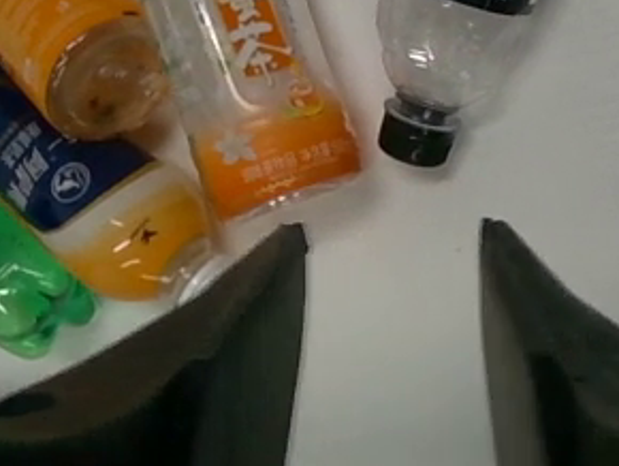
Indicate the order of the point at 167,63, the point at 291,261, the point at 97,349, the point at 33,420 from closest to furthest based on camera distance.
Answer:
the point at 33,420
the point at 291,261
the point at 167,63
the point at 97,349

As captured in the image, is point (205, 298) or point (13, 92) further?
point (13, 92)

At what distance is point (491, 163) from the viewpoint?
1.117ft

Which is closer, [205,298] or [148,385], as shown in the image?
[148,385]

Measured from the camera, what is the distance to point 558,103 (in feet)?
1.059

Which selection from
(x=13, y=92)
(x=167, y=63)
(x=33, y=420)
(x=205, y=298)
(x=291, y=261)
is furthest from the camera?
(x=13, y=92)

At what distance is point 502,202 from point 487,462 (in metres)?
0.113

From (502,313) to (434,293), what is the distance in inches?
10.26

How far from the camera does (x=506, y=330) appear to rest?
0.102m

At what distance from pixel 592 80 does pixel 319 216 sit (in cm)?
13.5

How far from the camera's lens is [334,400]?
0.397m

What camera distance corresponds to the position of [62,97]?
0.356 m

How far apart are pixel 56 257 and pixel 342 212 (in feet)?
0.406

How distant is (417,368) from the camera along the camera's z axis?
14.75 inches

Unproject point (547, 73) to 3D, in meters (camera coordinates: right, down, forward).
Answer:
(0.094, -0.063, 0.322)

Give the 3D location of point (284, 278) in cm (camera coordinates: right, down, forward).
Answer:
(-0.3, 0.6, 12.7)

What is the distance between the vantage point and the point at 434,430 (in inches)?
14.82

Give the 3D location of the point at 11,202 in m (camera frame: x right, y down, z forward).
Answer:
(-0.128, -0.015, 0.386)

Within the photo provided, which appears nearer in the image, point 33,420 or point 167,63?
point 33,420

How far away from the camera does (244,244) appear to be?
403 millimetres

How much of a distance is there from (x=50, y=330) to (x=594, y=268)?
0.256 meters

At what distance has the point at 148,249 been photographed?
1.197 ft

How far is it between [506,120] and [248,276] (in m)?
0.237
